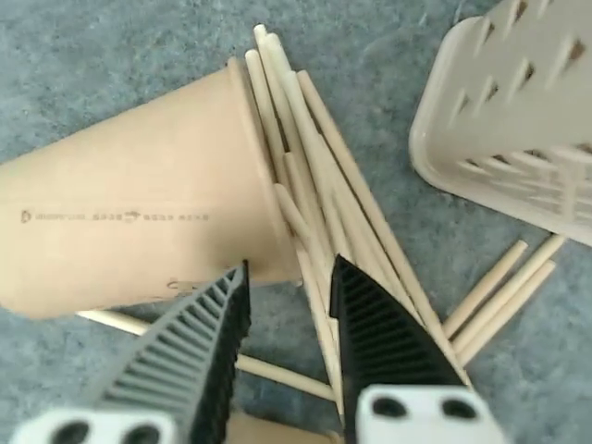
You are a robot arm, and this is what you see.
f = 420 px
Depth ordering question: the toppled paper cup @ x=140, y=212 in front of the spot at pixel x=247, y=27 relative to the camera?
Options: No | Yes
Yes
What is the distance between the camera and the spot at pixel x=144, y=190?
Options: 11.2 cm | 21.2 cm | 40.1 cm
11.2 cm
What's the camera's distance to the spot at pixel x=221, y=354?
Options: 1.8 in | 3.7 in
3.7 in
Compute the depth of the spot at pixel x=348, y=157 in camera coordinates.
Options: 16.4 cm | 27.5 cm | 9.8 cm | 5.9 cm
16.4 cm
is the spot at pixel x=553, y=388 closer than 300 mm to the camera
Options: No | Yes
Yes
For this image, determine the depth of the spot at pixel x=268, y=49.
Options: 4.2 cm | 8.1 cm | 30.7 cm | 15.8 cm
15.8 cm
